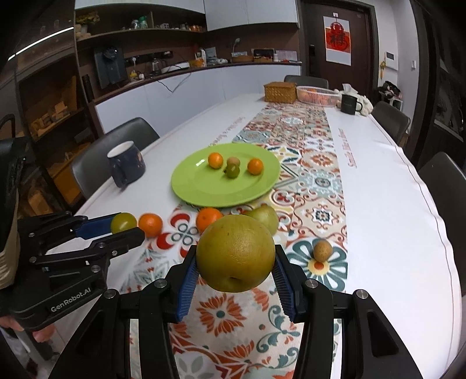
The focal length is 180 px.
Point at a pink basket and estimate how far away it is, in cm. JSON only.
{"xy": [311, 95], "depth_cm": 76.0}
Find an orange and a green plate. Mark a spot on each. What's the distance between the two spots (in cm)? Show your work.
Orange: pixel (207, 216), depth ≈ 24.5 cm
Green plate: pixel (199, 184), depth ≈ 34.7 cm
Difference in the image plane ≈ 6.1 cm
Depth difference = 34.7 - 24.5 = 10.2 cm
Distance = √(difference in the image plane² + depth difference²) = √(6.1² + 10.2²) = 11.9 cm
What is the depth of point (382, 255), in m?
0.194
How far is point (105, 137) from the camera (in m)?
0.472
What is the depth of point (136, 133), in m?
0.566
